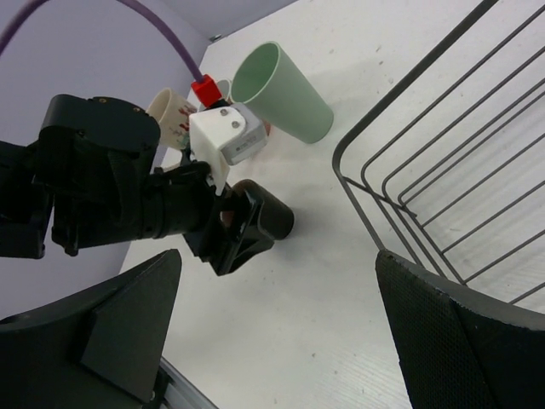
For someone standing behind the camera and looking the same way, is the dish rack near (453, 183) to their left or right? Right
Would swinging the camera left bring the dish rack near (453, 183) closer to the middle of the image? No
